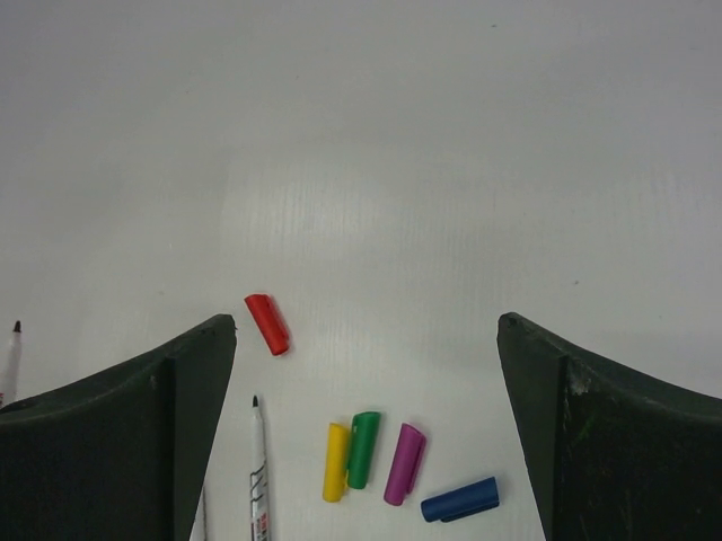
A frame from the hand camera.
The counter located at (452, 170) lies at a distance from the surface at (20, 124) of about 40 cm.
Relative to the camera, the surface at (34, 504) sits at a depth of 6 cm.
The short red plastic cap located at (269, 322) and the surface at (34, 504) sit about 21 cm from each other.
